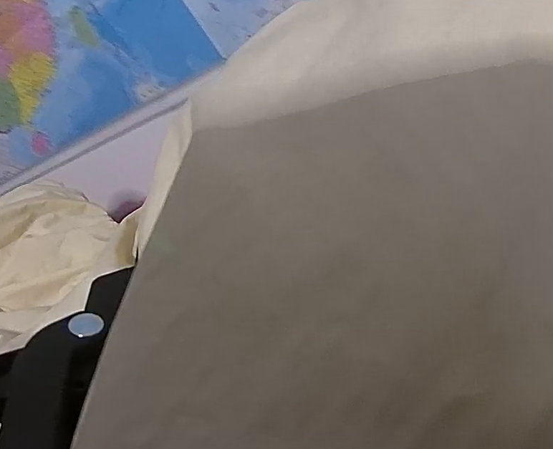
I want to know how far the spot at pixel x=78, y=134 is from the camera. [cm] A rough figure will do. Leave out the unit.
50
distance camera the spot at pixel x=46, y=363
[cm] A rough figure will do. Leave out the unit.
7
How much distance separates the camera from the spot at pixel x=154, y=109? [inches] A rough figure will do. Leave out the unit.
18
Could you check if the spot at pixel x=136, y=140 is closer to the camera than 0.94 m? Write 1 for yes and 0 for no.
1
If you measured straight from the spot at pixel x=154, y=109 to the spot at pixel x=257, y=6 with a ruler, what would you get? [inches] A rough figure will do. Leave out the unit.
7
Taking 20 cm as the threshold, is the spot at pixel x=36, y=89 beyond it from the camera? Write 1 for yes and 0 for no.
1
